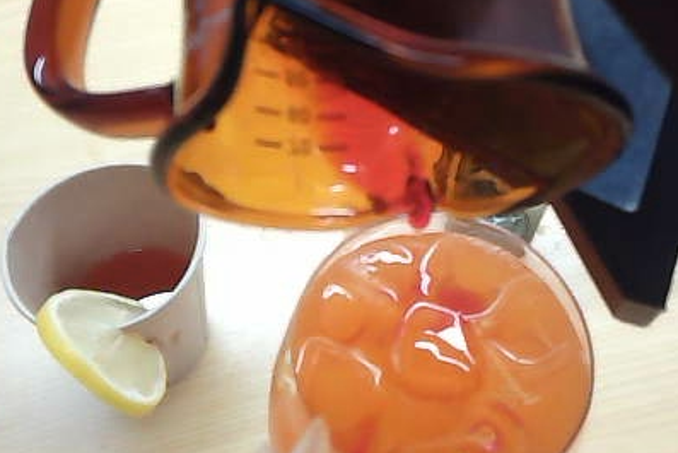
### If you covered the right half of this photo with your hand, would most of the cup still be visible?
yes

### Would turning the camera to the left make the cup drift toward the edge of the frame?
no

